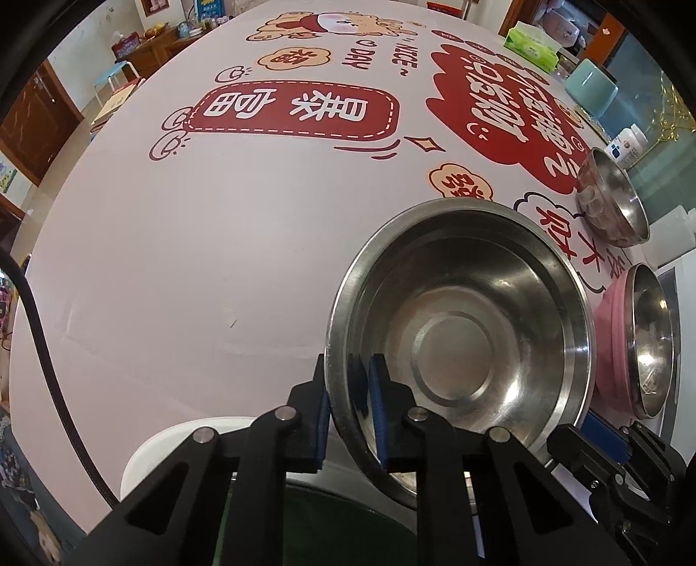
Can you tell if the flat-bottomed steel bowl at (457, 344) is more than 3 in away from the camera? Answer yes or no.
yes
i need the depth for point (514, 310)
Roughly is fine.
14 cm
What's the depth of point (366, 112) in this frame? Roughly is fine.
20 cm
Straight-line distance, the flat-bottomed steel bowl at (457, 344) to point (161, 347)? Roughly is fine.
18 cm
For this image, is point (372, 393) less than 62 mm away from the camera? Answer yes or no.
no
